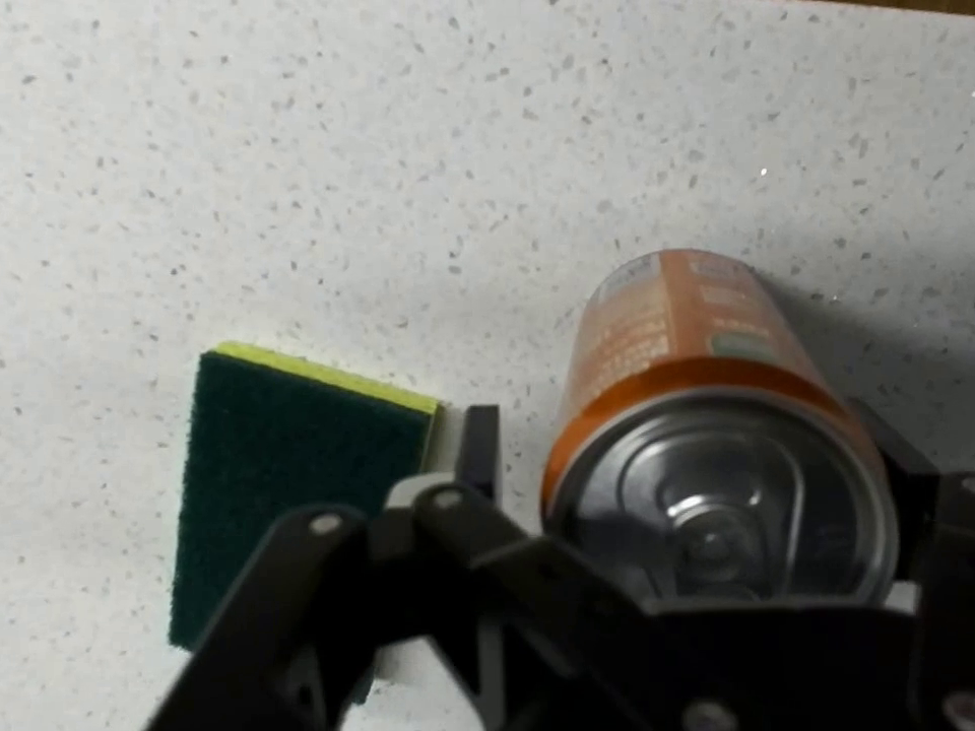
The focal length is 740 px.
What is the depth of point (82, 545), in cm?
26.0
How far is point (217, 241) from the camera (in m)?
0.219
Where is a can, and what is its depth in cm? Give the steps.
Position in the image: (715, 488)
Endpoints: (558, 423), (863, 426)
Apparent size = sqrt((863 - 558)**2 + (426 - 423)**2) = 305 px
True size ~ 5.0 cm
Depth = focal length * true size / apparent size = 740 * 5.0 / 305 = 12.1 cm
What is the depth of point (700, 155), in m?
0.197
